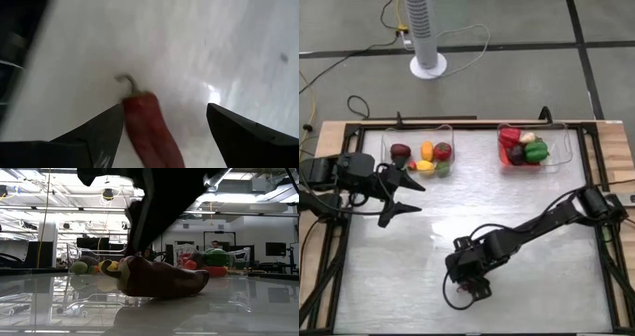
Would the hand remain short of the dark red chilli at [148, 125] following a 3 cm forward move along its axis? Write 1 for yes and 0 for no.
0
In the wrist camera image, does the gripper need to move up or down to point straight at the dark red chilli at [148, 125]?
Down
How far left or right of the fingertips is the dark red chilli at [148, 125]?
Left by 1.3 cm
